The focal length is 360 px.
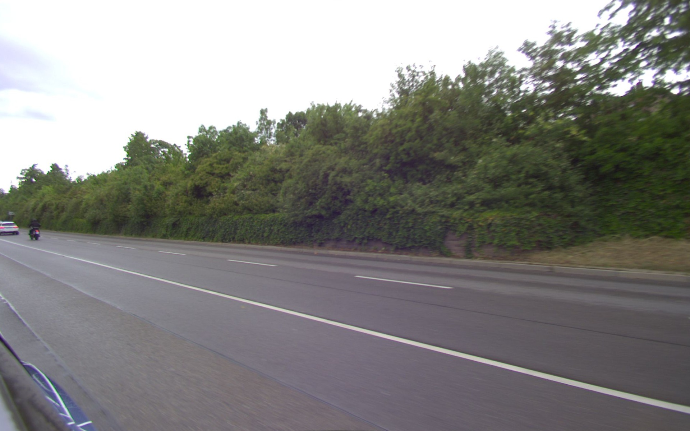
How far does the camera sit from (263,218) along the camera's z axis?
18.1m

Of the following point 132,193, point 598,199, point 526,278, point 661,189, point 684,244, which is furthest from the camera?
point 132,193

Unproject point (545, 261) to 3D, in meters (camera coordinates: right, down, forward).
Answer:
(5.56, 1.23, 9.67)

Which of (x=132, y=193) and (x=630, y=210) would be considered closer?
(x=630, y=210)

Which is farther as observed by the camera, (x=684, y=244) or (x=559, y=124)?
(x=559, y=124)

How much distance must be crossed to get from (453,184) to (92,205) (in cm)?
3667

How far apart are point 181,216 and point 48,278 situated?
49.5 feet

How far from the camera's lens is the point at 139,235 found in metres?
28.2

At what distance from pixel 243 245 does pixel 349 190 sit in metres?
7.25

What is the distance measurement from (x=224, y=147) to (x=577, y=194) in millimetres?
25680

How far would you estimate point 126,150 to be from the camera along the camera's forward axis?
2537 inches

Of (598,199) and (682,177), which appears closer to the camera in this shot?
(682,177)

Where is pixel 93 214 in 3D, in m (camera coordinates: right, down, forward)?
(-24.78, 0.05, 36.13)

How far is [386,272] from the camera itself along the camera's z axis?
9.50 m

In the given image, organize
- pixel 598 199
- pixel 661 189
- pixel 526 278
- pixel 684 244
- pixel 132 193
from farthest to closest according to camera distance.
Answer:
pixel 132 193 > pixel 598 199 > pixel 661 189 > pixel 684 244 > pixel 526 278

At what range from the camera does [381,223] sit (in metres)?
13.2

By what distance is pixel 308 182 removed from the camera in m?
15.2

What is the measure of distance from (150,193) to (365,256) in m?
22.0

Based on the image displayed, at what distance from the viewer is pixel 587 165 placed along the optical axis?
11354 mm

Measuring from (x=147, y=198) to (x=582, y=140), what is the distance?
27.8 metres

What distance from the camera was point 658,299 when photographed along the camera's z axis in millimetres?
5988

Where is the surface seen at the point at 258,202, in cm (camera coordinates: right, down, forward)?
(-425, -62, 1877)

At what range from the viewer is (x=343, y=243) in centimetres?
1445
